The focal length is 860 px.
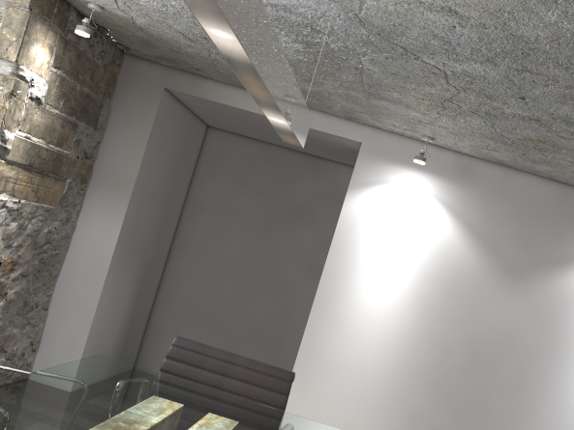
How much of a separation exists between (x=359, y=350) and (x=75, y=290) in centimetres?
182

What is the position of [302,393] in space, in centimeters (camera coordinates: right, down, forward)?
(10, 111, 528)

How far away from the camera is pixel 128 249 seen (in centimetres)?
576

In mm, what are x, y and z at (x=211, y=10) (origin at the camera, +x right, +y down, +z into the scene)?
(-130, -357, 1533)

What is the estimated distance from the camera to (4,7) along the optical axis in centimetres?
421

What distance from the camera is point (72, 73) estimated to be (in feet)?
15.8

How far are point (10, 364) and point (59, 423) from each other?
320cm

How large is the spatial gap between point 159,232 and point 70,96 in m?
1.71

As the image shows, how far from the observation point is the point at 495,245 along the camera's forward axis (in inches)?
206

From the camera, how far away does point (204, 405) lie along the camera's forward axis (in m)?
2.75

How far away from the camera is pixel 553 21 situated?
2.55 meters

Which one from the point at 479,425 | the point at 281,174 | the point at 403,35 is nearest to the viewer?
the point at 403,35

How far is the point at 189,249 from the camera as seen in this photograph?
6.81 m

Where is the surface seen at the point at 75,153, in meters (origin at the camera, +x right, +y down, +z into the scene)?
(-1.23, -0.36, 5.17)

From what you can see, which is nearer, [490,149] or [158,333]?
[490,149]

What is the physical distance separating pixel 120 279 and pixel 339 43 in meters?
2.79

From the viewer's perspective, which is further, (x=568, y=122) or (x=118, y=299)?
(x=118, y=299)

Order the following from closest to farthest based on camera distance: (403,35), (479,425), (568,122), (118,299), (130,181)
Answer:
(403,35), (568,122), (479,425), (130,181), (118,299)

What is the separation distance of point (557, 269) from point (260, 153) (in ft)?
8.56

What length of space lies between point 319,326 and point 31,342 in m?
1.76

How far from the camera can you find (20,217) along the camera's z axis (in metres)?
4.69

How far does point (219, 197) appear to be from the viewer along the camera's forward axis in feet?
22.4

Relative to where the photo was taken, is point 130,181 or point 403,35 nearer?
point 403,35
